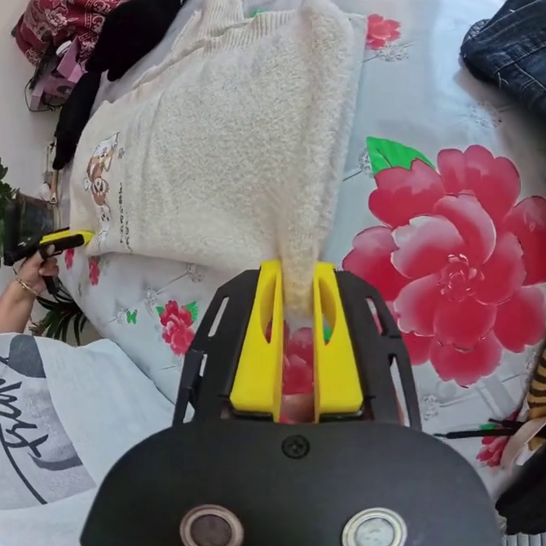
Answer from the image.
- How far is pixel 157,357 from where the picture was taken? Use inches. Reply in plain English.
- Seen from the camera, pixel 157,357 lies at a depth of 14.6 in.
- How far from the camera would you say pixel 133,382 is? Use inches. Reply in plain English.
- In this image, the depth of pixel 133,382 is roughly 14.1 in.
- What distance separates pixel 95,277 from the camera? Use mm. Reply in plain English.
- Measured from the camera, pixel 95,277 is 477 mm away.
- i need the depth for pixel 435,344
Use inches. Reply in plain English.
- Relative to the camera, pixel 435,344 sits at a depth of 6.8 in.
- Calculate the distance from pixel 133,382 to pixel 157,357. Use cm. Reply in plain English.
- Measured point to point, pixel 133,382 and pixel 157,357 are 7.5 cm apart.
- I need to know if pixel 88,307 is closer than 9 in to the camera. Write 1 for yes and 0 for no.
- 0
